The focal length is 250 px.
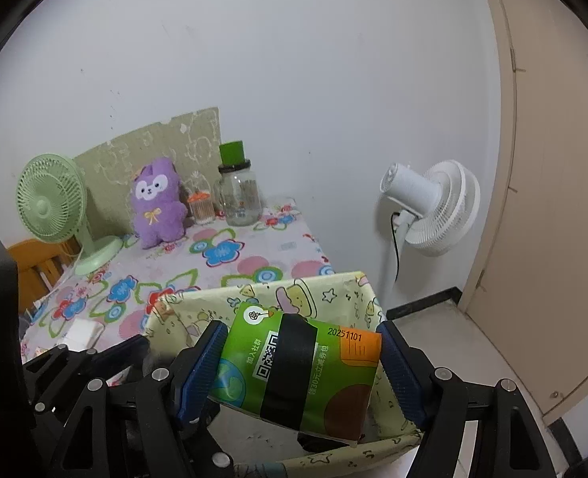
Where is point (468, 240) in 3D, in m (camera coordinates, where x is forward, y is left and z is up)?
(0.958, -0.832, 0.010)

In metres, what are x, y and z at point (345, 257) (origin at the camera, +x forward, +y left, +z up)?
(0.851, -0.182, -0.064)

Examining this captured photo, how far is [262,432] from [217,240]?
400 millimetres

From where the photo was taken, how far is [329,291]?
0.214 metres

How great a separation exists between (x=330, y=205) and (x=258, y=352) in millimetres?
675

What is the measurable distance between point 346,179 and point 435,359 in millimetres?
915

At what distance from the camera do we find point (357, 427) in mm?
76

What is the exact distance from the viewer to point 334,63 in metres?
0.542

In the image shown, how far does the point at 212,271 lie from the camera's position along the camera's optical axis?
408 mm

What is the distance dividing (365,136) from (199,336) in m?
0.668

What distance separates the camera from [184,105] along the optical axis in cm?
52.0

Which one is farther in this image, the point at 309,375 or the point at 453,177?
the point at 453,177

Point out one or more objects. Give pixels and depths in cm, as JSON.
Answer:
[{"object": "white floor fan", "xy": [434, 203], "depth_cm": 57.2}, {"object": "purple plush toy", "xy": [158, 203], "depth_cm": 50.6}, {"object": "green tissue pack", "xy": [330, 385], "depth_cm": 8.8}]

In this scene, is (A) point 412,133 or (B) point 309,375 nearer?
(B) point 309,375

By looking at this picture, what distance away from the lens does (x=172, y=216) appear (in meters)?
0.521

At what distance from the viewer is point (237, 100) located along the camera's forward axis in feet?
1.796

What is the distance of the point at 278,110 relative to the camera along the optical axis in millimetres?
583

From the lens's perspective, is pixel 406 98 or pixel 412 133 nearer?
pixel 406 98
